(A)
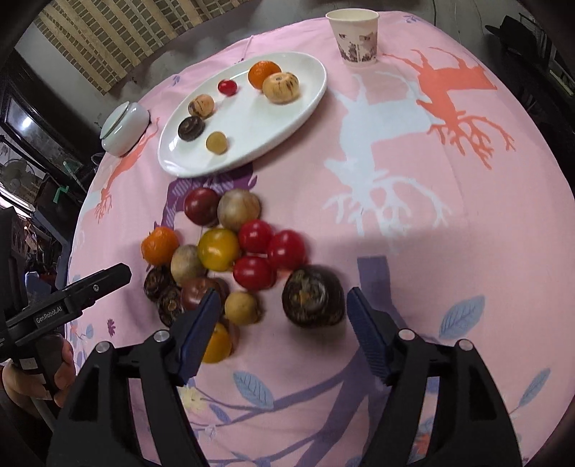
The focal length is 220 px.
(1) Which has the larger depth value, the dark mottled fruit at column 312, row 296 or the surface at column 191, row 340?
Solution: dark mottled fruit at column 312, row 296
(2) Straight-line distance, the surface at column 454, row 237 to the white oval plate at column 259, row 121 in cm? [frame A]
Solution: 24.9
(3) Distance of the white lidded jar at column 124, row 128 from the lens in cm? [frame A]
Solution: 34.7
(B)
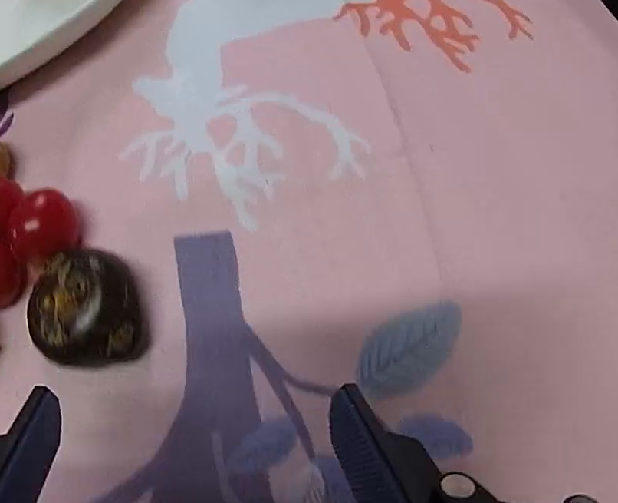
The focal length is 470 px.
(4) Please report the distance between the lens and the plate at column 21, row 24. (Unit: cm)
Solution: 24.8
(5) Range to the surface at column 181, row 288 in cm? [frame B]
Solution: 17.7
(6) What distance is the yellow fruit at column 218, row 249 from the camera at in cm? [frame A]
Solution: 17.6
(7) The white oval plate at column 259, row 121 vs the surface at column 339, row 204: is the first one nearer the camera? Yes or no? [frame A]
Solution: no
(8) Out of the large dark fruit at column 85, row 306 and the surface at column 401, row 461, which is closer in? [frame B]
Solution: surface at column 401, row 461
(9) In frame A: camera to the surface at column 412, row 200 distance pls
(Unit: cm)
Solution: 16.1
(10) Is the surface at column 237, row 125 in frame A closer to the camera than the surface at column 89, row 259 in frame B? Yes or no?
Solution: no
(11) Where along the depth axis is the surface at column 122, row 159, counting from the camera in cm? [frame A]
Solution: 39.1
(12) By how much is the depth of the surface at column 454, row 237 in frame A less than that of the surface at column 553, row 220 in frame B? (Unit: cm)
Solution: 4.4
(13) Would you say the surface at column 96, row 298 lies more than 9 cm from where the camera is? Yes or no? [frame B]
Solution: yes
